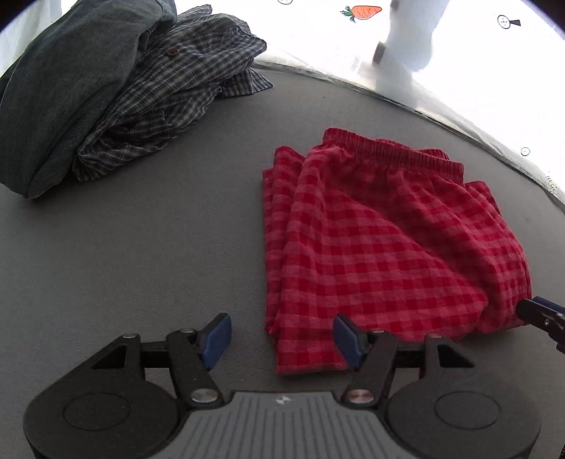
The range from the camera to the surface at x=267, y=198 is 21 cm.
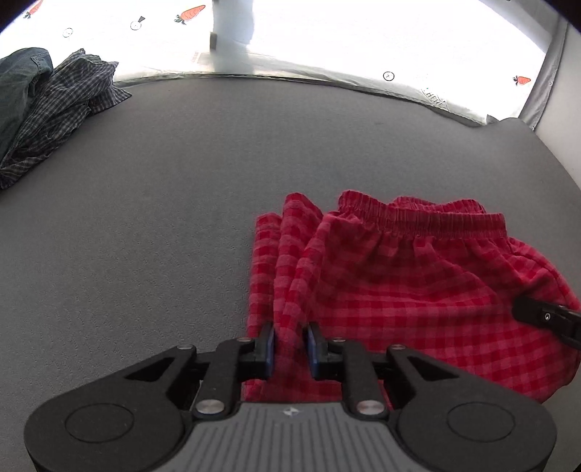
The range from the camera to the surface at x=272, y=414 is 6 cm.
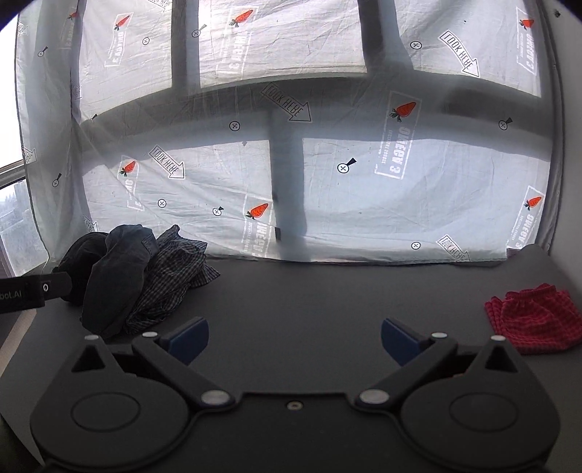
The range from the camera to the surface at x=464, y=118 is 54 cm.
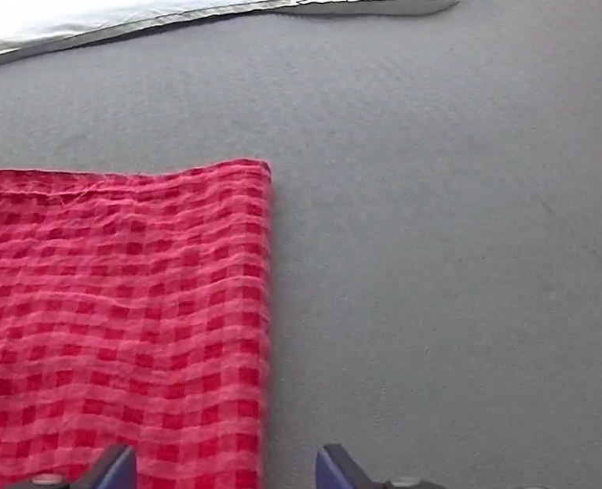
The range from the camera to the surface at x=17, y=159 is 37 cm.
